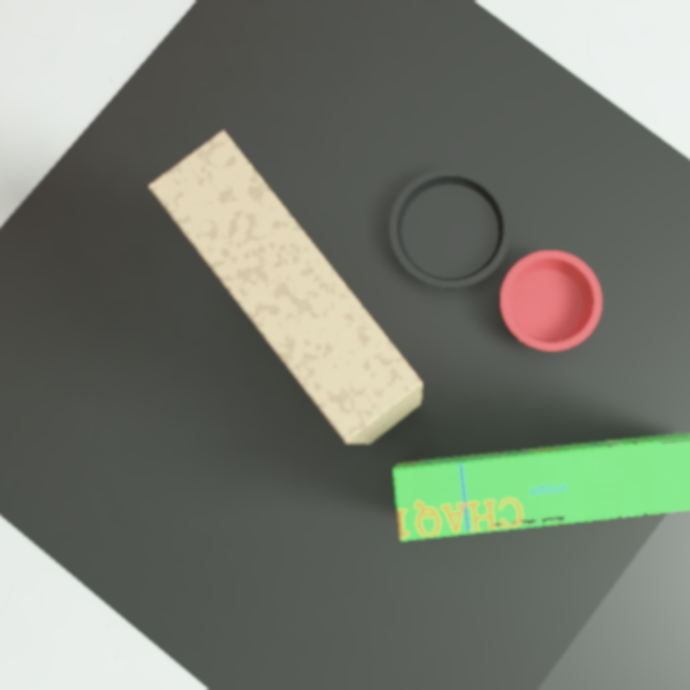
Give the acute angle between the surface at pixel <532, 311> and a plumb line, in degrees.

approx. 90 degrees

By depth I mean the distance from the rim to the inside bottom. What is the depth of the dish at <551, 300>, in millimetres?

approx. 15 mm

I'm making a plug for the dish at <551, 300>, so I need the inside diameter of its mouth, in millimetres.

approx. 50 mm

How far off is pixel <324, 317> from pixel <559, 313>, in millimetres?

approx. 205 mm

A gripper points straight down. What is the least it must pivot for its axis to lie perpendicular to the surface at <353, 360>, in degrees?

approx. 0 degrees

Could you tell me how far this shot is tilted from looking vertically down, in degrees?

approx. 8 degrees

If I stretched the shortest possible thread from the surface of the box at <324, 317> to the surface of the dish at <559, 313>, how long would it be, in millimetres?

approx. 67 mm

